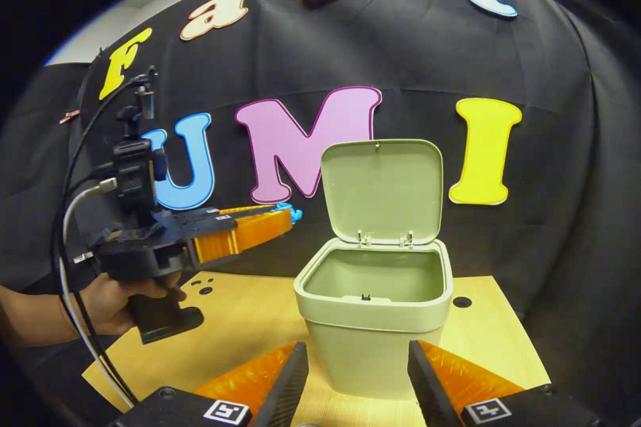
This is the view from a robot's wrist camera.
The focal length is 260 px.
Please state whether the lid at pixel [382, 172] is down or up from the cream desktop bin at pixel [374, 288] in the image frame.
Up
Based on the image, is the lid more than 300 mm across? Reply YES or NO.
NO
